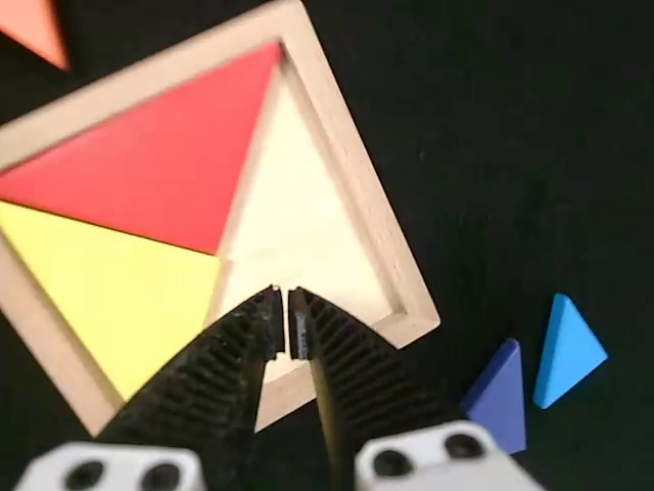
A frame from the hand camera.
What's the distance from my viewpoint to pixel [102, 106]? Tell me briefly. Somewhere near 13.8 cm.
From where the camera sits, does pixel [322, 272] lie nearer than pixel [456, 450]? no
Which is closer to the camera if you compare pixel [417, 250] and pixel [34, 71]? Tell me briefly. Going with pixel [34, 71].
